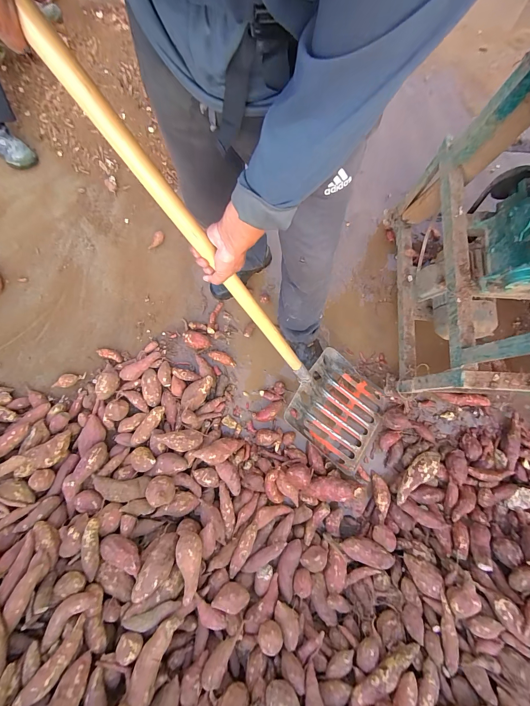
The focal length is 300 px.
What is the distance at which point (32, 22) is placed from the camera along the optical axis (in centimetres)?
32.1

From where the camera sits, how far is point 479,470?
3.571 ft

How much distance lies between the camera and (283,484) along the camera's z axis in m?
1.07

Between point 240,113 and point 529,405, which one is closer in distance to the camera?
point 240,113

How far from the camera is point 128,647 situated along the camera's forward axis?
76.2 centimetres

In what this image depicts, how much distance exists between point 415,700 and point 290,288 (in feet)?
3.64

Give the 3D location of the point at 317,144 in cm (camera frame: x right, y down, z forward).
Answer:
(5.6, -22.3, 32.2)

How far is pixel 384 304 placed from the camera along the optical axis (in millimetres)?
1262

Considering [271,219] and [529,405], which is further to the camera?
[529,405]

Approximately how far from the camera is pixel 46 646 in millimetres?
747

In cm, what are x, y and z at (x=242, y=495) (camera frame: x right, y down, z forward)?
(-8.1, 50.4, 105.8)

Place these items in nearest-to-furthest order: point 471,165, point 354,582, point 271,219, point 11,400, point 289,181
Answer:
1. point 289,181
2. point 271,219
3. point 471,165
4. point 354,582
5. point 11,400

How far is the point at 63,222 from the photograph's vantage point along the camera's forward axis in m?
1.34

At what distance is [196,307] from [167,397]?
1.236 feet

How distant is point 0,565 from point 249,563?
700 mm

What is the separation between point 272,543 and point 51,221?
5.255ft

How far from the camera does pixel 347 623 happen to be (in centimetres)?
91.7

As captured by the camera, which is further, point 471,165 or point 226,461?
point 226,461

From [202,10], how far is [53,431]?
121.5cm

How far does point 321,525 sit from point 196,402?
643mm

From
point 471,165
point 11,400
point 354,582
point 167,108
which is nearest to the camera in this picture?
point 167,108

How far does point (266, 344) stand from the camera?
1206mm

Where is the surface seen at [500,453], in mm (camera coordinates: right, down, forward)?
(890, 379, 1137)
